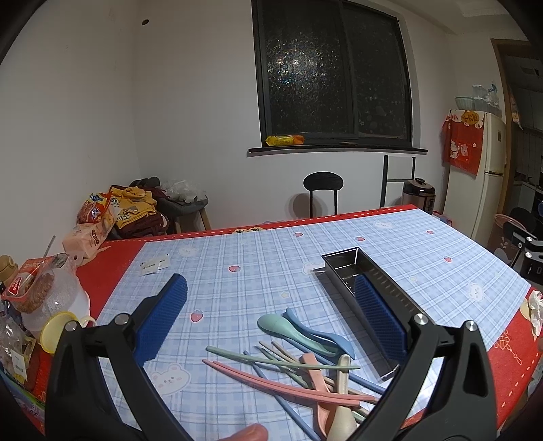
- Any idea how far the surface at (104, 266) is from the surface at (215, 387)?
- Estimated: 51.5 cm.
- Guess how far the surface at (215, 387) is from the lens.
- The depth is 20.8 cm.
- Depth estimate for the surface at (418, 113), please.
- About 134.8 cm.
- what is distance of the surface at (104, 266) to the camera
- I'd say 47.2 cm.
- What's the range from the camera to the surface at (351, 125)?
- About 143.3 cm.
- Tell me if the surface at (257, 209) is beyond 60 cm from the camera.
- yes
